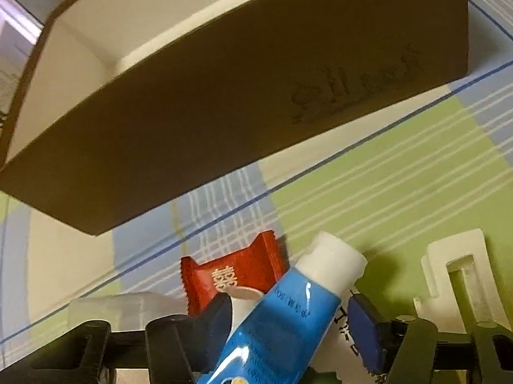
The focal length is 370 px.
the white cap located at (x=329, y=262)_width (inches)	1.0
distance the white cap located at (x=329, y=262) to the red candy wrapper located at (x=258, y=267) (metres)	0.071
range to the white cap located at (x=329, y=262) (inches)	6.2
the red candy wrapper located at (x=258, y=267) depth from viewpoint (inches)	8.6
